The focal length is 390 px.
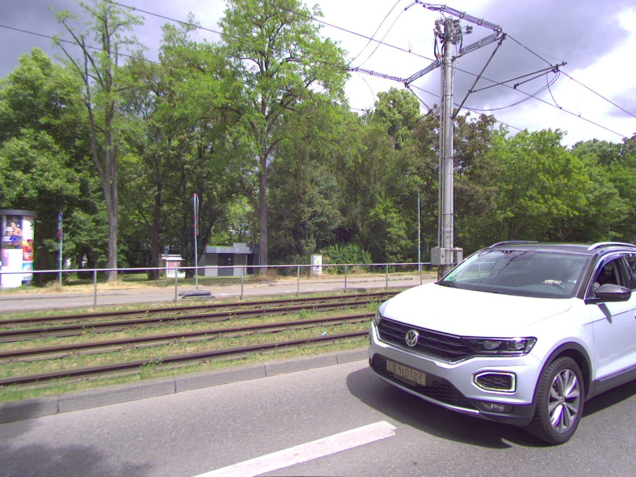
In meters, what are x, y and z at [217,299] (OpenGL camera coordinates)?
(-2.96, -1.70, -11.30)

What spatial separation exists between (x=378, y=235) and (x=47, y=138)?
22.0 m

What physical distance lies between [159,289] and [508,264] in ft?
46.2

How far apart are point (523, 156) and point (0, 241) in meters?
35.7

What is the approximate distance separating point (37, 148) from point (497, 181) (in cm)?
3312

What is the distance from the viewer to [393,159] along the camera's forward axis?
1224 inches

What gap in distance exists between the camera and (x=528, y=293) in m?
3.69

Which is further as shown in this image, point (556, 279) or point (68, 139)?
point (68, 139)

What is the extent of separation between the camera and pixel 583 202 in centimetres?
3824

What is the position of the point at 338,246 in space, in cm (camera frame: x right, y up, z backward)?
(152, -57, -3014)

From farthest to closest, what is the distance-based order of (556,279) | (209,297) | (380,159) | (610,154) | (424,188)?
(610,154) > (424,188) > (380,159) > (209,297) > (556,279)

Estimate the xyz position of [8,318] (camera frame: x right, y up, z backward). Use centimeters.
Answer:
(-644, -159, -787)

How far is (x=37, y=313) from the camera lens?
27.0 feet

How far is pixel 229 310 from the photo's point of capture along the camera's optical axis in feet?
29.6

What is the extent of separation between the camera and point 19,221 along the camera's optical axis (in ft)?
64.6

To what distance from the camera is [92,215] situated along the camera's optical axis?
2437 centimetres

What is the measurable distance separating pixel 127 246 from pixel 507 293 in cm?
5641

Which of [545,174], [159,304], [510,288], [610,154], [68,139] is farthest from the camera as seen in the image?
[610,154]

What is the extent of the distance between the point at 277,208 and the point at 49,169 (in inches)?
520

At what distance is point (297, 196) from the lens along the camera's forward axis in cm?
2630

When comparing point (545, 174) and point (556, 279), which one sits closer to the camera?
point (556, 279)

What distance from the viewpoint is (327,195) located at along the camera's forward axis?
99.6 feet

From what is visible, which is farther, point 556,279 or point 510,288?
point 556,279
